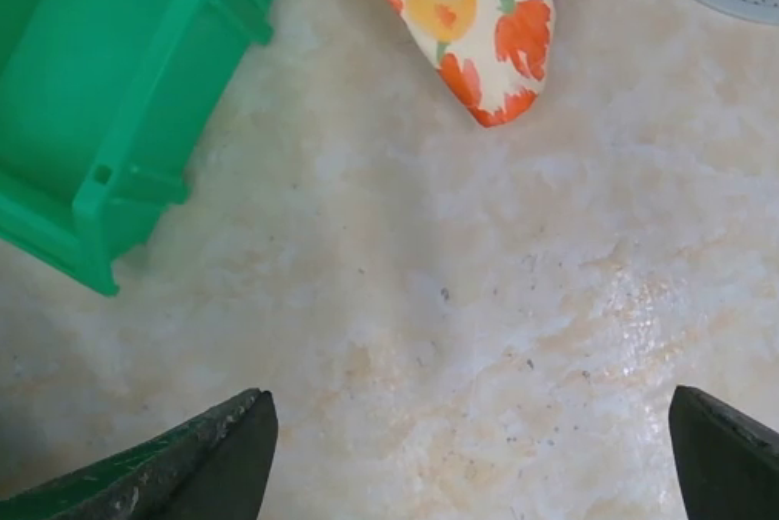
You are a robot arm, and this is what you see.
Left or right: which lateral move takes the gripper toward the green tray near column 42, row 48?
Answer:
Left
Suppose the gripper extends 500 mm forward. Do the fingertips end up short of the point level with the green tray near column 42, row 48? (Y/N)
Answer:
N
